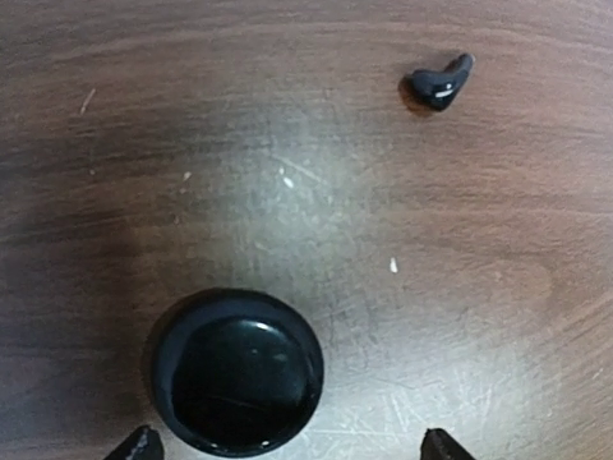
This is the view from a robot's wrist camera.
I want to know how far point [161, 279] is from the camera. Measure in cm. about 12.1 cm
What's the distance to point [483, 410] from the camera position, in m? about 0.150 m
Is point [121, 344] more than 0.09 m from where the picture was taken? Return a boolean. true
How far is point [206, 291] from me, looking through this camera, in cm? about 12.4 cm
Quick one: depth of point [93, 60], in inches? about 4.6 in
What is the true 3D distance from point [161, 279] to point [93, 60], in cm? about 7.2 cm
